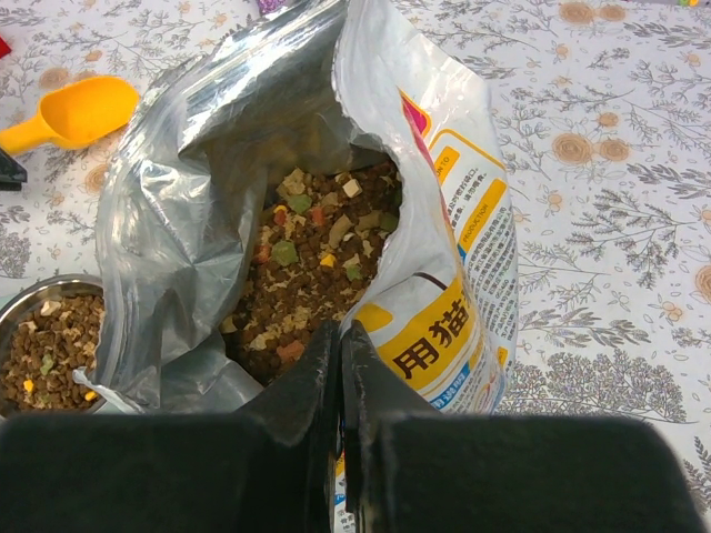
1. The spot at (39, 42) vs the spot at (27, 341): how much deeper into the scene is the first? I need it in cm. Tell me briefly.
Looks like 22.6 centimeters.
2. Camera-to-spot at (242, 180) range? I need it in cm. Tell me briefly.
Close to 27.1 centimeters.
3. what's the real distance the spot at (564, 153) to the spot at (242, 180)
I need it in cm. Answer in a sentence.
It's about 36.1 centimeters.
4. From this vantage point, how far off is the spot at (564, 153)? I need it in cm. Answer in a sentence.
The depth is 49.4 centimeters.
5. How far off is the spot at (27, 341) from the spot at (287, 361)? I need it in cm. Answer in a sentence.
They're about 26.3 centimeters apart.
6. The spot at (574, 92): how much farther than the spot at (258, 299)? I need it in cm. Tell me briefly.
Something like 23.3 centimeters.
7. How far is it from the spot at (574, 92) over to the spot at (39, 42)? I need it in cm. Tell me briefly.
Around 66.5 centimeters.
